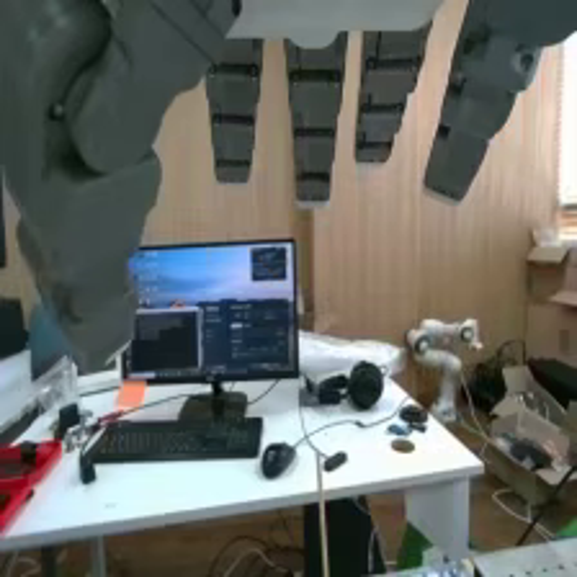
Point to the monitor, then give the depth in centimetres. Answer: (215, 310), 108 cm
